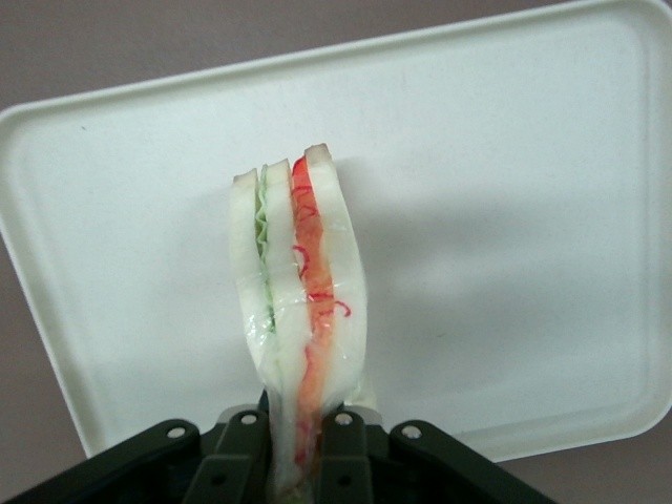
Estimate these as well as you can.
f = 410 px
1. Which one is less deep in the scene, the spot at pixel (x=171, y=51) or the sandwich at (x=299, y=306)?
the sandwich at (x=299, y=306)
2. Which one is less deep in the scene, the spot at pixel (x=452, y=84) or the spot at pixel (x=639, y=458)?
the spot at pixel (x=452, y=84)
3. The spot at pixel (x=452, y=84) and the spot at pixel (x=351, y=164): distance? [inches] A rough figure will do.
3in
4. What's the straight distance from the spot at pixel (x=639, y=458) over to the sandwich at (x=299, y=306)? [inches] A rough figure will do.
12in
